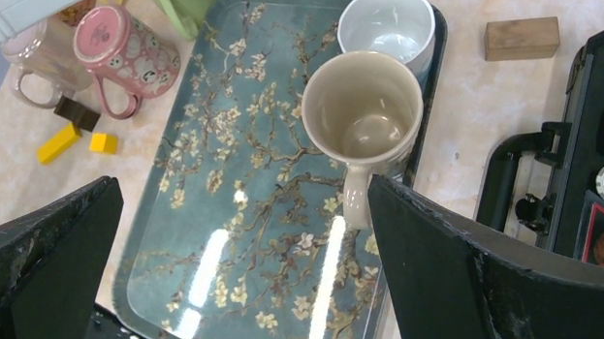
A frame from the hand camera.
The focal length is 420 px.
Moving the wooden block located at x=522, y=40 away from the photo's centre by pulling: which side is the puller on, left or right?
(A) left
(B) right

(B) right

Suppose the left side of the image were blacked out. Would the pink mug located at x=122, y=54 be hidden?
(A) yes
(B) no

(A) yes

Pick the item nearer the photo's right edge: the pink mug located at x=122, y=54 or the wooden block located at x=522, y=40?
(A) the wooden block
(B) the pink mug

(A) the wooden block

